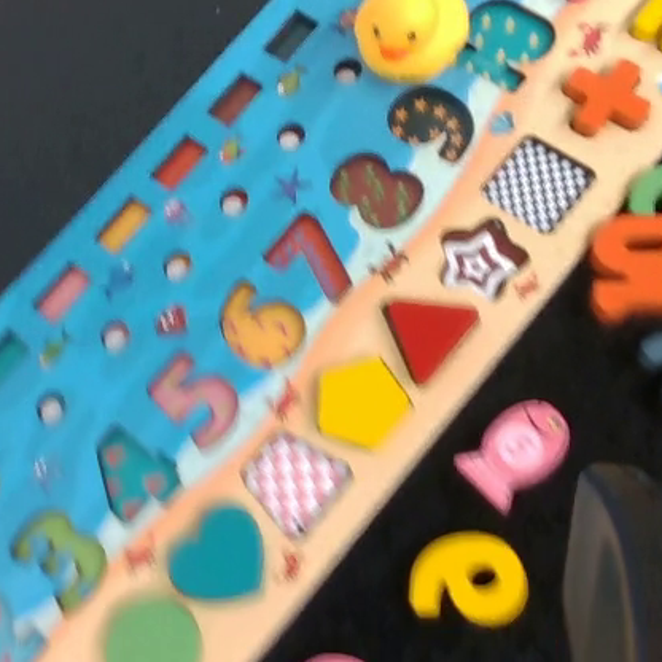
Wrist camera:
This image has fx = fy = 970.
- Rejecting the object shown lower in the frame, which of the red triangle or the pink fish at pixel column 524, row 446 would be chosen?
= the red triangle
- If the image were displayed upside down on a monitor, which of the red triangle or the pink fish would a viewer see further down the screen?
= the red triangle
